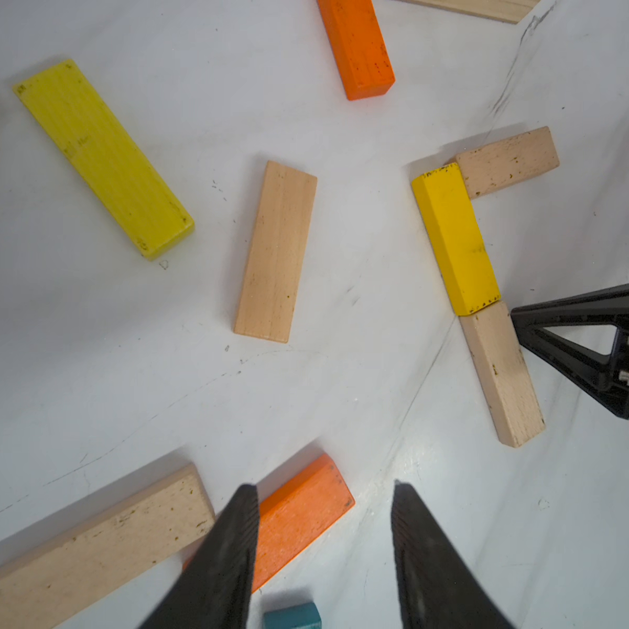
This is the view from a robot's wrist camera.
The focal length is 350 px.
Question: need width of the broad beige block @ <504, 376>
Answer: 1.3 in.

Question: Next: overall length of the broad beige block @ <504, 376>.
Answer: 3.5 in.

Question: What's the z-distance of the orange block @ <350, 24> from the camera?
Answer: 8.3 in.

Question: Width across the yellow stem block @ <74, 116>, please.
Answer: 1.1 in.

